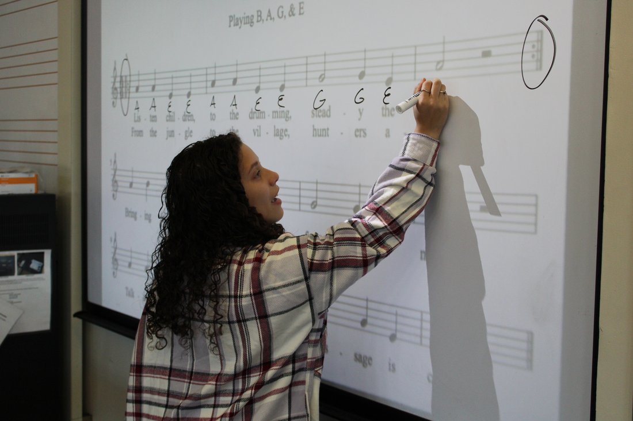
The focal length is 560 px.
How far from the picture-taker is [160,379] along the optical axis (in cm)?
117

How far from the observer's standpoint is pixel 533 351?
103cm

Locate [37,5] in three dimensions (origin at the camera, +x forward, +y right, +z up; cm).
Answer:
(228, -113, 83)

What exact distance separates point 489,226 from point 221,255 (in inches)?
20.2

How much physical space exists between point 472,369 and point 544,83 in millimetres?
554

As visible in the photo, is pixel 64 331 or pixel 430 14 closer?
pixel 430 14

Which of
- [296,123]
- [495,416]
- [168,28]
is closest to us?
[495,416]

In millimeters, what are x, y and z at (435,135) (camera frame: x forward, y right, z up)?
(1107, 234, 147)

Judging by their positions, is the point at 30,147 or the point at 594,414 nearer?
the point at 594,414

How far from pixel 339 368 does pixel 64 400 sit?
1.41 m

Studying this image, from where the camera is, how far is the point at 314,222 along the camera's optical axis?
1.38 m

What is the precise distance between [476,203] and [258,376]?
534 mm

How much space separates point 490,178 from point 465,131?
11 centimetres

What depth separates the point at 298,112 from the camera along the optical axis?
139 centimetres

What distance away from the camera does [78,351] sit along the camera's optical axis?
86.1 inches

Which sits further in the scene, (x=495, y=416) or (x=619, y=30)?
(x=495, y=416)

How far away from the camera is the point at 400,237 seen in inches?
42.4

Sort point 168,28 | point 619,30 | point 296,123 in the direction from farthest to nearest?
point 168,28 → point 296,123 → point 619,30

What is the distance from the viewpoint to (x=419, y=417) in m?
1.19

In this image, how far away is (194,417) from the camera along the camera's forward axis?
1.12m

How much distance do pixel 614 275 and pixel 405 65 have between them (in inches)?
22.5

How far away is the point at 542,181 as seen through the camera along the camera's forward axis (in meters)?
0.99

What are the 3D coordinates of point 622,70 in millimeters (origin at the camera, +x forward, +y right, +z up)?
(894, 484, 222)
